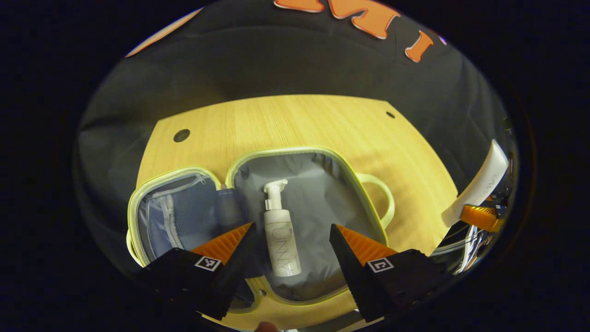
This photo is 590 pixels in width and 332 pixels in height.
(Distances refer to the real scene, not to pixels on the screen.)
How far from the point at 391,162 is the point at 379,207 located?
162 mm

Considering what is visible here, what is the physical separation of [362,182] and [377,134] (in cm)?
21.9

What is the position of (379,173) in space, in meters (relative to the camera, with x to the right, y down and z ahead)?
(0.207, 0.010, 0.314)

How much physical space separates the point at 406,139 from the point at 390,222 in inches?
15.71

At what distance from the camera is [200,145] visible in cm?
32.9

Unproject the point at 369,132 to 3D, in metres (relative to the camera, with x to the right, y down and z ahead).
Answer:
(0.227, -0.126, 0.391)

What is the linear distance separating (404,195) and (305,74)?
47.6cm

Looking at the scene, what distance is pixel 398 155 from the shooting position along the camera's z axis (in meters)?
0.37

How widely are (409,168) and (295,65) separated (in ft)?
1.58

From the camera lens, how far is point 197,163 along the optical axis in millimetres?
299

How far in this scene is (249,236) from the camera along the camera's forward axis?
0.407ft

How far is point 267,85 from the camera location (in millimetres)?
379

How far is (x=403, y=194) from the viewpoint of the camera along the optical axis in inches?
11.84

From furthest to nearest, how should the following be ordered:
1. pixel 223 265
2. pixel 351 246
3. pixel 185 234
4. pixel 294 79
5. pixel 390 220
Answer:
pixel 294 79
pixel 390 220
pixel 185 234
pixel 351 246
pixel 223 265

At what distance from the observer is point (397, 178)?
0.32 m

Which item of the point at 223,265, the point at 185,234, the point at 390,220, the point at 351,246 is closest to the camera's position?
the point at 223,265

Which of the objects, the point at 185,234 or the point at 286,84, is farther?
the point at 286,84

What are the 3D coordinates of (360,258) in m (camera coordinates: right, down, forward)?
(0.045, 0.069, 0.076)

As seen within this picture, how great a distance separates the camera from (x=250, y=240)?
0.12 meters

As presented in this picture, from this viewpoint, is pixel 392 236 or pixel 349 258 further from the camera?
pixel 392 236

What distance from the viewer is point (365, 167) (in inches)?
12.44

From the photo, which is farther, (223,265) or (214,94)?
(214,94)

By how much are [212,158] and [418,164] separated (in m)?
0.64
